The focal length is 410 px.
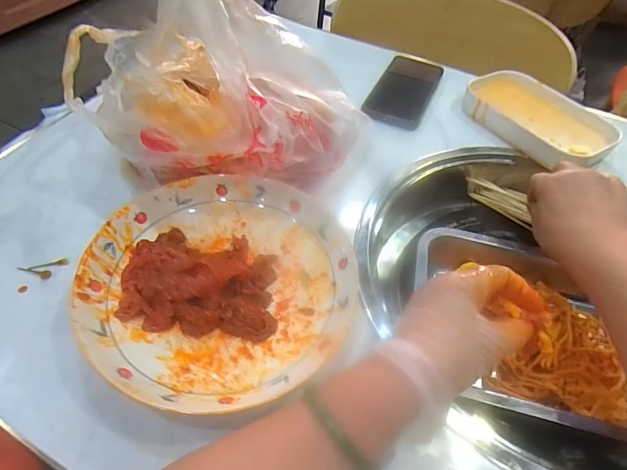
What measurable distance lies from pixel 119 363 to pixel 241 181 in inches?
7.94

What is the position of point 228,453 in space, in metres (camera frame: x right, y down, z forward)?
(-0.049, 0.127, 0.236)

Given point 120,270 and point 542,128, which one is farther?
point 542,128

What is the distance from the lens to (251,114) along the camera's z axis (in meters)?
0.332

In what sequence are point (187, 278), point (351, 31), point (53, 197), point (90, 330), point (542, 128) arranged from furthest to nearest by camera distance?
point (351, 31), point (542, 128), point (53, 197), point (187, 278), point (90, 330)

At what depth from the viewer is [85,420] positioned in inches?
11.70

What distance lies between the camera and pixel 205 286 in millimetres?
336

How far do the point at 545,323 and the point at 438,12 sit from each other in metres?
0.601

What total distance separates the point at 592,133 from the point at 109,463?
2.139 ft

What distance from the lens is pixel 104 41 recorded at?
40.2 centimetres

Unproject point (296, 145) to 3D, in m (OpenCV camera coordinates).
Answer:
(-0.017, -0.083, 0.380)

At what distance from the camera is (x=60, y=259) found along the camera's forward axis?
1.260 feet

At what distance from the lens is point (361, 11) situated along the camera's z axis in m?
0.730

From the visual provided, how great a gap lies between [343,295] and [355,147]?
235 millimetres

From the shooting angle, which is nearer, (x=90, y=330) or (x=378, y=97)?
(x=90, y=330)

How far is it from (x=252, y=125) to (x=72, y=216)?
0.232m

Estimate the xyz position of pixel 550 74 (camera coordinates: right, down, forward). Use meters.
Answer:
(0.376, -0.256, 0.670)

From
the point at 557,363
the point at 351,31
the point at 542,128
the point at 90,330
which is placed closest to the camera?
the point at 90,330

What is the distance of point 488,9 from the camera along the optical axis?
69.0 centimetres

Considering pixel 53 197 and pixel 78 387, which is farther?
pixel 53 197

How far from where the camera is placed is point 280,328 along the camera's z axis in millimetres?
347

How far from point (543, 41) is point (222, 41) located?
0.575m

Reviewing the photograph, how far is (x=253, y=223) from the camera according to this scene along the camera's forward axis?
0.417 meters
